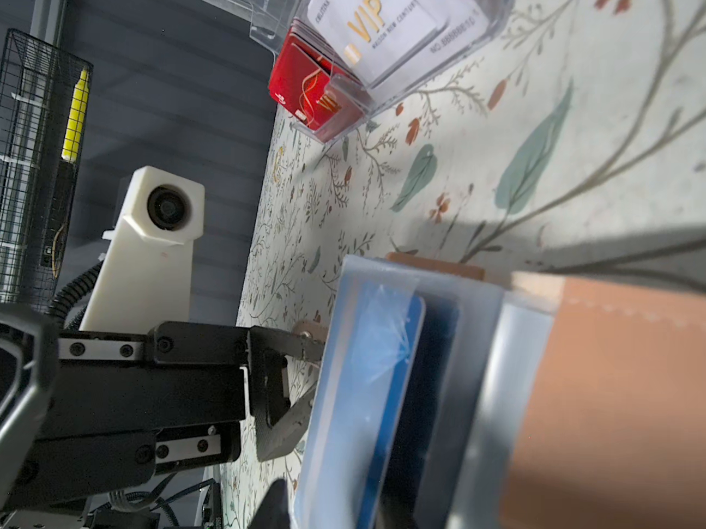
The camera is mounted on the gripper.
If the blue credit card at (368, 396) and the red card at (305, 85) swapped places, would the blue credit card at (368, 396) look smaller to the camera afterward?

Yes

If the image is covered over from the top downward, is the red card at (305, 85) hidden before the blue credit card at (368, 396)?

Yes

